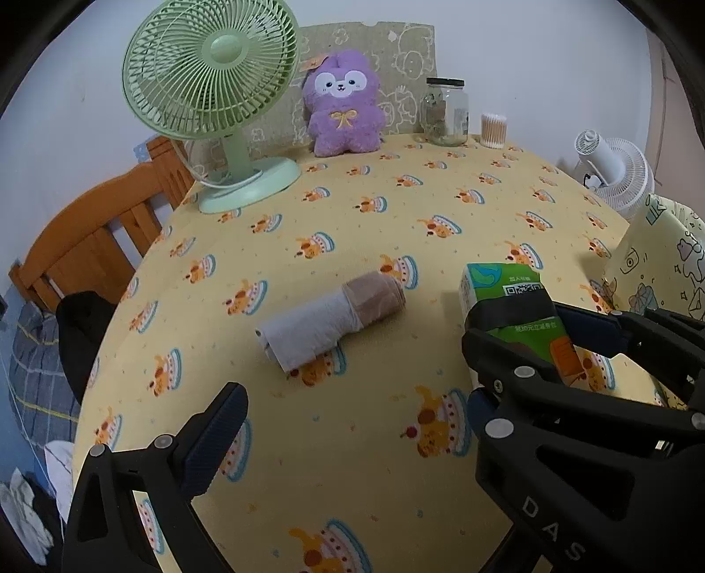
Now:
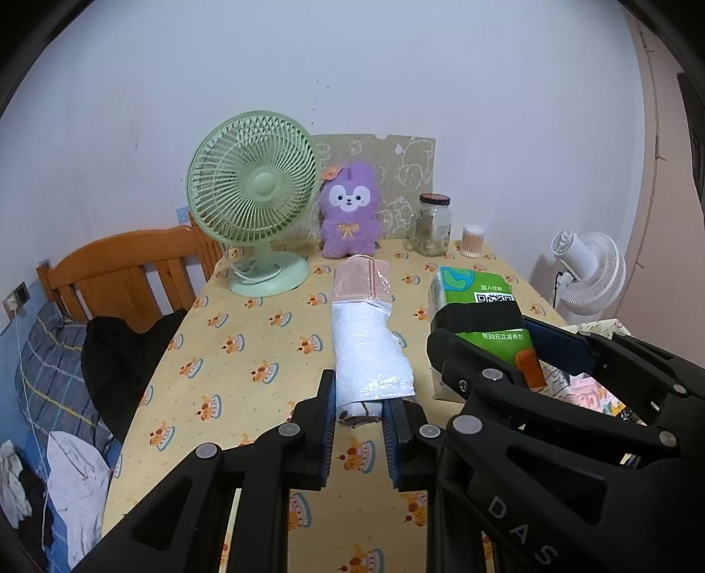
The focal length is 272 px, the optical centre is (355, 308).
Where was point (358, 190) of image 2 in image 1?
[350, 75]
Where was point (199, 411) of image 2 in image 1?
[152, 382]
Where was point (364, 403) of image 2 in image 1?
moved
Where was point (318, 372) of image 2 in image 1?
[334, 281]
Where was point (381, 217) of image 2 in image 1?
[381, 109]
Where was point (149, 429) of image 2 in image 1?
[94, 424]
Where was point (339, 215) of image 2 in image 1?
[331, 102]
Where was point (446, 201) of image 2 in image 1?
[460, 82]
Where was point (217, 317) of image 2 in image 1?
[180, 244]
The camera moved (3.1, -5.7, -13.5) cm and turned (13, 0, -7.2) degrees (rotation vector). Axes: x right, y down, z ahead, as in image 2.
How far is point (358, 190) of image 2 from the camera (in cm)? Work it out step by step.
Same point in image 1: (350, 75)
Lens distortion: too large to triangulate
Depth by eye ~ 56.0 cm
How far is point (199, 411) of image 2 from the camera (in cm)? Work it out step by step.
Same point in image 1: (152, 382)
Lens distortion: too large to triangulate
Depth by eye ~ 27.5 cm
